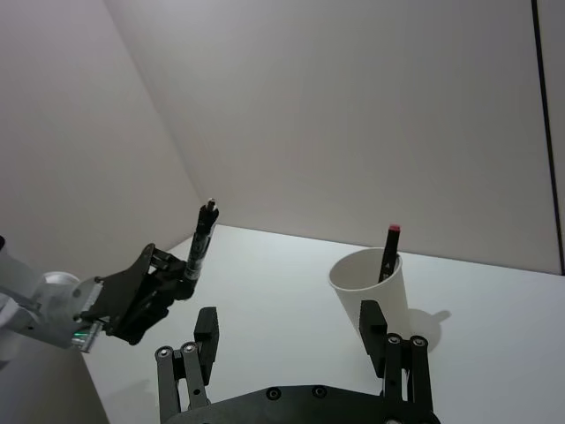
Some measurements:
| point 322,62 distance from viewpoint | 21.0 inches |
| camera depth of point 376,132 | 20.9 inches |
| depth excess of point 69,264 over point 285,86 | 8.0 inches |
| depth to point 46,46 | 29.1 inches |
| distance camera to point 79,42 | 30.8 inches |
| straight-line distance point 322,62 to point 46,46 | 24.2 inches |
| camera depth of point 400,311 | 15.7 inches |
